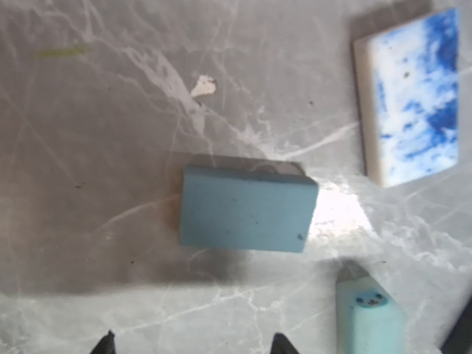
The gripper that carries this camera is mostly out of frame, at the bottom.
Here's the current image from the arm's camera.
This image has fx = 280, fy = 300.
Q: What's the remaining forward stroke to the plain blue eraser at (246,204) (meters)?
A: 0.018 m
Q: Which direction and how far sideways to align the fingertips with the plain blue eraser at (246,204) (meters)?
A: right by 0.017 m
